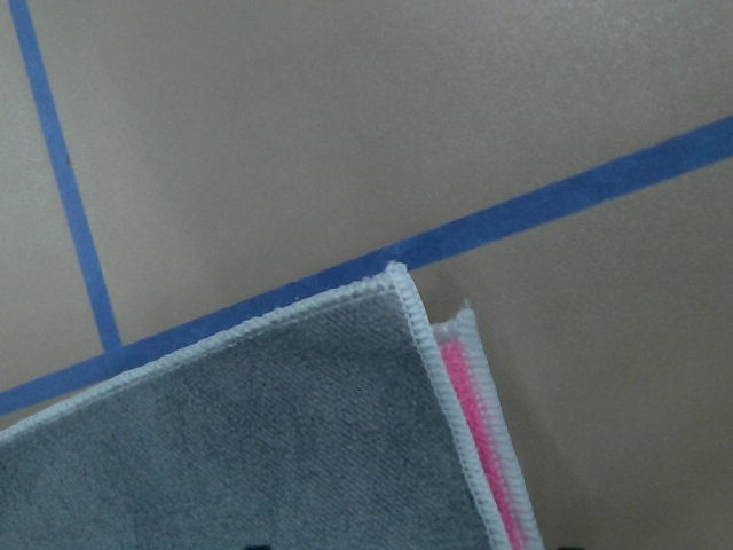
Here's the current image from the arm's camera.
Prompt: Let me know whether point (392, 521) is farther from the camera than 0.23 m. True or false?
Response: False.

